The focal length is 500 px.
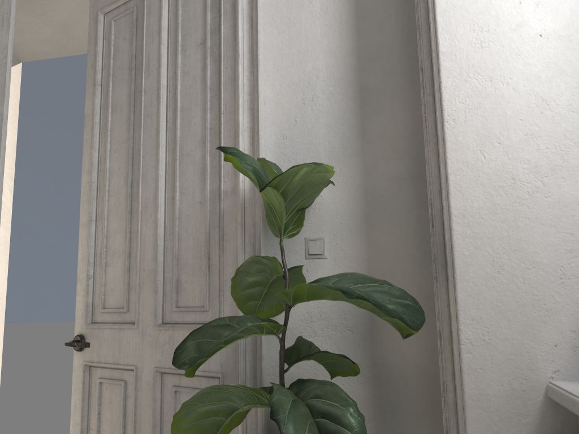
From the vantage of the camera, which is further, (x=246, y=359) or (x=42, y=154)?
(x=42, y=154)

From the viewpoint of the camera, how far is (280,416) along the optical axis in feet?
3.72

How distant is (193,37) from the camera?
220cm

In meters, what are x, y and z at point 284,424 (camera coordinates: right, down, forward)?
(-0.01, 0.45, 1.11)

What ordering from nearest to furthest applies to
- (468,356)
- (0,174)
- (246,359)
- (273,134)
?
(468,356) < (246,359) < (273,134) < (0,174)

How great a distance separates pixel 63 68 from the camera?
37820 mm

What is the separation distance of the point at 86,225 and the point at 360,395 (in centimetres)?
155

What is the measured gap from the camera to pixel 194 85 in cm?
216

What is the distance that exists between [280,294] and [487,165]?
0.67 meters

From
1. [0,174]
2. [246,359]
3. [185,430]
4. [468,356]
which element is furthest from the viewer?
[0,174]

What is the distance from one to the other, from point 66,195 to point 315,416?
43.8 metres

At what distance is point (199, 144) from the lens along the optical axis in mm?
2093

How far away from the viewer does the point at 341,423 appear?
3.78 ft

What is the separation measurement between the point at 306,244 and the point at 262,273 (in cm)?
27

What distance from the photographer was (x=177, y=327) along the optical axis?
2005 mm

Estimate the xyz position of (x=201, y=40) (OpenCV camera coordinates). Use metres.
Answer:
(-0.38, -0.78, 2.16)

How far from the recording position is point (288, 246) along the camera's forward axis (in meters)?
1.83

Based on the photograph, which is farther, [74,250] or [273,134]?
[74,250]

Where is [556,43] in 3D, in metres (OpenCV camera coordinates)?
(0.74, -0.49, 1.39)

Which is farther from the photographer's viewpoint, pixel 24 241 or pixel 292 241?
pixel 24 241

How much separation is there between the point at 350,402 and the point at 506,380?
422mm

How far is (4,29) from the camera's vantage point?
2.27 meters

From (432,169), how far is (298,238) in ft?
1.82
